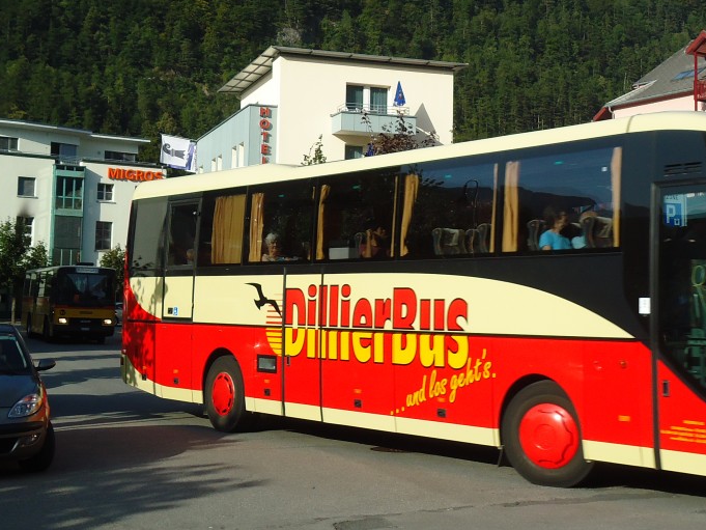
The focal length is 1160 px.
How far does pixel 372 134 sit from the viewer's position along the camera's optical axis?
62.3 metres

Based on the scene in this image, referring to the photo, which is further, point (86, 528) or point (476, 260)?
point (476, 260)

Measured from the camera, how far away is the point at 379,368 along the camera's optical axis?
1386cm

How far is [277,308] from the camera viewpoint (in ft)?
51.1

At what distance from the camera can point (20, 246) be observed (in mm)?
72600

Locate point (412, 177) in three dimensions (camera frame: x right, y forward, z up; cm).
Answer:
(69, 1351, 101)

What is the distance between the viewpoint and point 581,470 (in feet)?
37.0

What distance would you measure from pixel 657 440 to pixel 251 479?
426 cm

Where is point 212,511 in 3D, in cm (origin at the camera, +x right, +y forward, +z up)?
(-122, 1030, -213)

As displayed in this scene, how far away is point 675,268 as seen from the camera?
1026 centimetres

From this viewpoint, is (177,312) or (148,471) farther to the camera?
(177,312)

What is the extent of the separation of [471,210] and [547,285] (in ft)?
4.87

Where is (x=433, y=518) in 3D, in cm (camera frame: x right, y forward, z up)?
(68, 988, -212)

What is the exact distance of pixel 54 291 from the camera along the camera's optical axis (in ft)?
152

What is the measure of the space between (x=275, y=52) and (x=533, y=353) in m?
55.7

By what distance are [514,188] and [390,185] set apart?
2.15 m

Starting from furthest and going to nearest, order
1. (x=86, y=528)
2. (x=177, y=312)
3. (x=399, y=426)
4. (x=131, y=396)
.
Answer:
(x=131, y=396) > (x=177, y=312) > (x=399, y=426) > (x=86, y=528)

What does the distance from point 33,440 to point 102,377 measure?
16532 mm

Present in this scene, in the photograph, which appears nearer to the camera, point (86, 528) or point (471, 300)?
point (86, 528)

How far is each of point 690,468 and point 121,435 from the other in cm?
891

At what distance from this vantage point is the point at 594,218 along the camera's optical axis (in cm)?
1110

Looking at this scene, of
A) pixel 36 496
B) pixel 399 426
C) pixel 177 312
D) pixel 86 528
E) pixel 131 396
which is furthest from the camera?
pixel 131 396

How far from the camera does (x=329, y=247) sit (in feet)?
48.3
